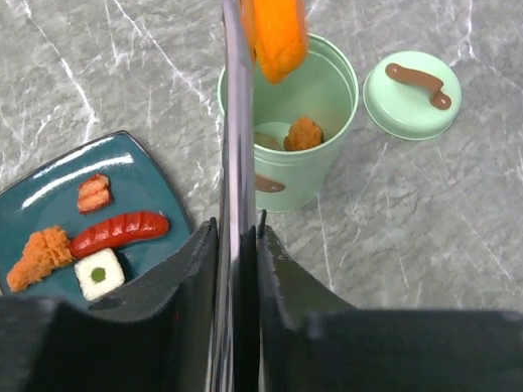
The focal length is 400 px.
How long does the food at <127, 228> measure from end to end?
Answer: My estimate is 91 mm.
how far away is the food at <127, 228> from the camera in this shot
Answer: 375 mm from the camera.
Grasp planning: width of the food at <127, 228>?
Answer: Somewhere near 28 mm.
